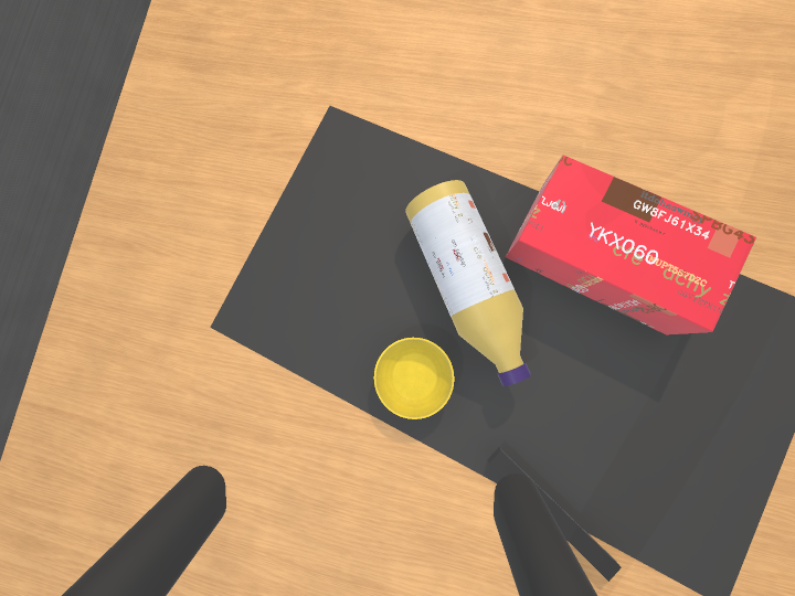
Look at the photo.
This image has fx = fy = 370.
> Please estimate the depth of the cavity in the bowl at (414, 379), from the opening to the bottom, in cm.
Approx. 2 centimeters
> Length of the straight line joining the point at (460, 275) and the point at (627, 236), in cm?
Approx. 16 centimeters
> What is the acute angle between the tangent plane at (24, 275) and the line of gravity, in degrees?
Approx. 0°
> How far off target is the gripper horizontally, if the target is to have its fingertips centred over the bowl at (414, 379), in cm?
Approx. 1 centimeter
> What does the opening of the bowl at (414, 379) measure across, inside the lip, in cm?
Approx. 8 centimeters
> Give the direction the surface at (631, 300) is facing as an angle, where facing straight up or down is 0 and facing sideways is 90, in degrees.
Approx. 89°
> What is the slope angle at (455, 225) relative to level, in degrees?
Approx. 3°
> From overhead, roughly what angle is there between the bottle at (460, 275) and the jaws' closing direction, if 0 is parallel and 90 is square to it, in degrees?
Approx. 67°
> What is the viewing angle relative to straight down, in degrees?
Approx. 10°
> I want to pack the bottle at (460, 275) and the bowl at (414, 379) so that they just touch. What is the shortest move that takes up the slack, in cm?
Approx. 2 centimeters
